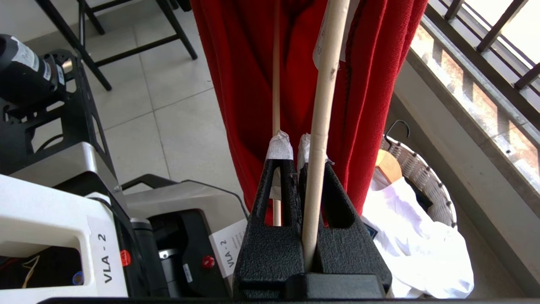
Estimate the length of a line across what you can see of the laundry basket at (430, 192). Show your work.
Real span ~ 21.7 cm
Endpoints: (391, 138), (456, 228)
Apparent span = sqrt((456 - 391)**2 + (228 - 138)**2) = 111 px
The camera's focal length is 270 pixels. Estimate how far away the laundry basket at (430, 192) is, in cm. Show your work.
Depth = focal length * real span / apparent span = 270 * 21.7 / 111 = 52.8 cm
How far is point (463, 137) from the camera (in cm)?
72.3
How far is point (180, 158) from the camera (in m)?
1.038
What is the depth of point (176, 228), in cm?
69.5
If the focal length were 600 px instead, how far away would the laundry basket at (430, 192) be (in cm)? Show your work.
Depth = focal length * real span / apparent span = 600 * 21.7 / 111 = 117.3 cm
